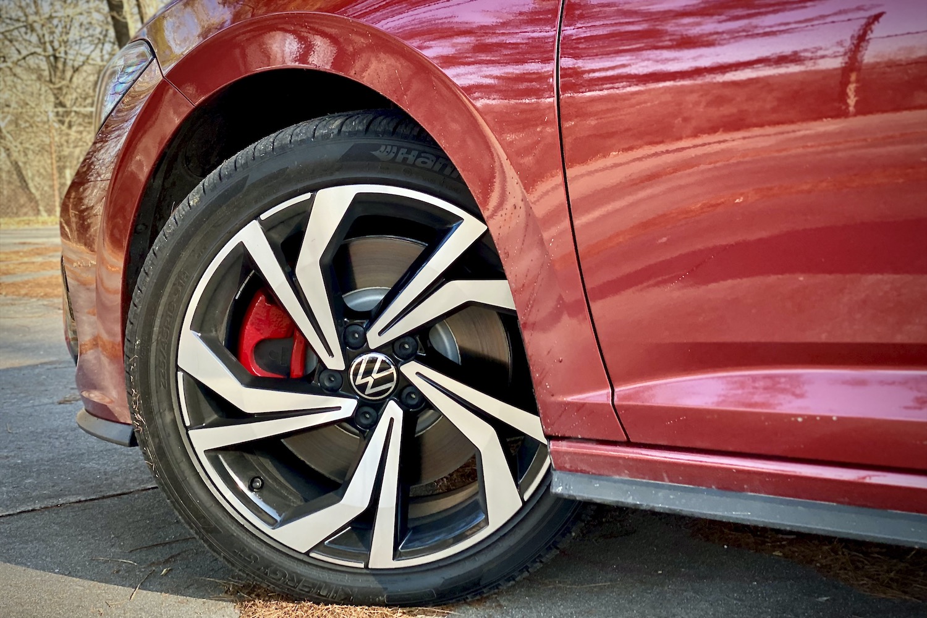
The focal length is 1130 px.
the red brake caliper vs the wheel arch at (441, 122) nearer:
the wheel arch
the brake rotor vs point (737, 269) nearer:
point (737, 269)
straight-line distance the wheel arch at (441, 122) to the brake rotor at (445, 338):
31 cm
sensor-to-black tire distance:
150 cm
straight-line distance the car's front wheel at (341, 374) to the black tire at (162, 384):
24 cm
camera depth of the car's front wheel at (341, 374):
147 cm
